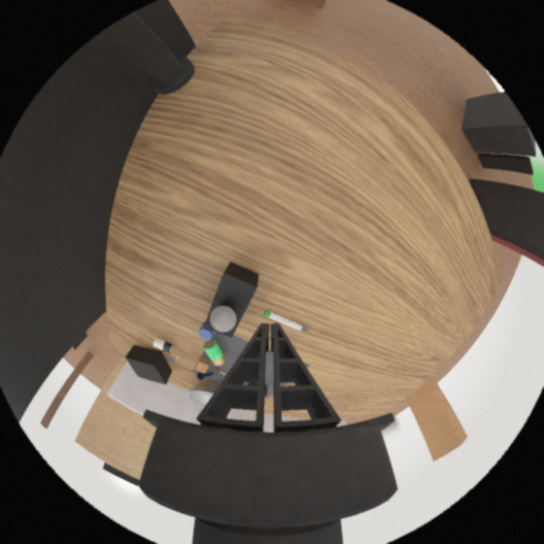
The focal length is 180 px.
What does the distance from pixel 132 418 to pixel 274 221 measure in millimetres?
1547

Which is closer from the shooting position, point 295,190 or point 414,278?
point 295,190

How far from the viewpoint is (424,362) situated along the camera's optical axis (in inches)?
20.01

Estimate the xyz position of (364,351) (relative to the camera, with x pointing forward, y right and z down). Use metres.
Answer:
(0.434, 0.259, 0.221)

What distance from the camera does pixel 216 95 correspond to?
0.200 m

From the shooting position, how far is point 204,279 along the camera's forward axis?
0.338m

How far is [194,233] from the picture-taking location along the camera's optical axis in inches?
11.88

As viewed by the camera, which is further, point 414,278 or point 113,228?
point 414,278

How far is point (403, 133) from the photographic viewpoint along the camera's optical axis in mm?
219

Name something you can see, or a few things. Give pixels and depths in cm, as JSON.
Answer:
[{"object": "block", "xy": [202, 365], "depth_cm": 42.2}, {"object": "box", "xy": [234, 293], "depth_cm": 29.0}, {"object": "cap", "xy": [205, 332], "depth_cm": 35.6}, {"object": "ball", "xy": [222, 319], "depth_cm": 26.4}, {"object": "battery", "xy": [214, 352], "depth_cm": 37.8}, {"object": "marker", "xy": [285, 321], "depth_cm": 36.6}]

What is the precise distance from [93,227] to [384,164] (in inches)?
29.34

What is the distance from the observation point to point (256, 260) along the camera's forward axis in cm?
32.5

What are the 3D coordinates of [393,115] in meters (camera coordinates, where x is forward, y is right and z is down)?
(0.205, 0.237, -0.306)

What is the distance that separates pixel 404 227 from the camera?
29.9cm

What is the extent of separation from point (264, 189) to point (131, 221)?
274 millimetres

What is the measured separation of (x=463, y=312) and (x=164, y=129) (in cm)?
103.7

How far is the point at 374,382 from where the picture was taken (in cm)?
51.7
